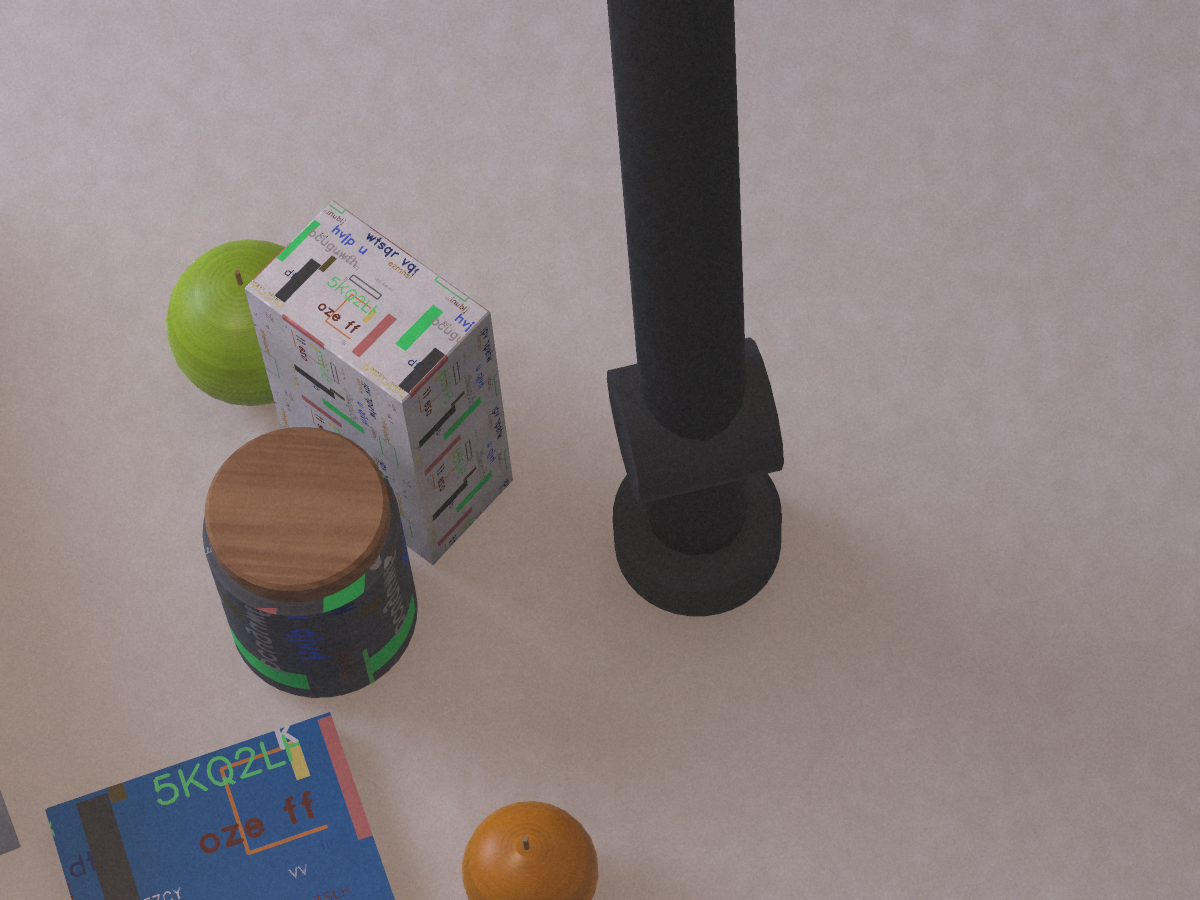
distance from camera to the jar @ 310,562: 1.40 meters
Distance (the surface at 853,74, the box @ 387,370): 0.37 meters
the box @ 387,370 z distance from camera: 1.39 meters
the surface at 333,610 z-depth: 1.41 meters
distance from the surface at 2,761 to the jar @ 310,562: 0.20 meters
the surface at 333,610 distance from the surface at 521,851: 0.13 meters
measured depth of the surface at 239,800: 1.46 meters
